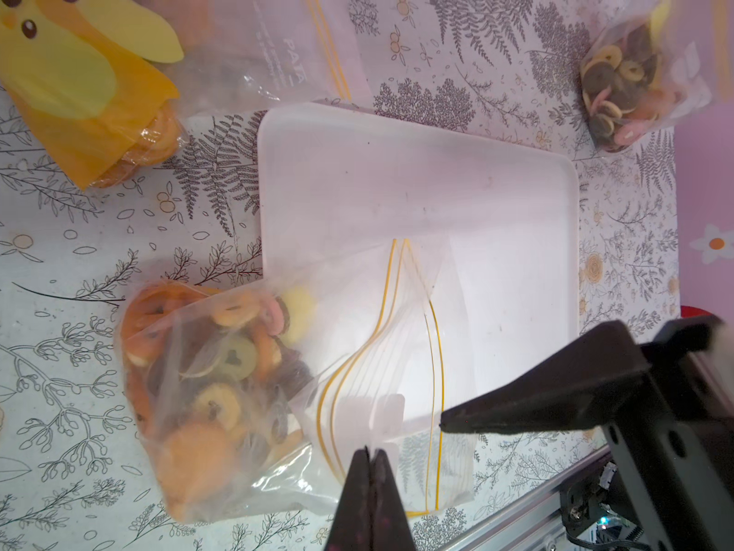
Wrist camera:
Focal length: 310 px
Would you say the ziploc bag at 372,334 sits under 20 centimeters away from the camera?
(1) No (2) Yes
1
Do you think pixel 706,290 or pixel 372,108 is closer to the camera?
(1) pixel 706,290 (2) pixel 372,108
2
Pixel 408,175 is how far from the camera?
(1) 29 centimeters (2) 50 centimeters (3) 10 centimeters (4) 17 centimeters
1
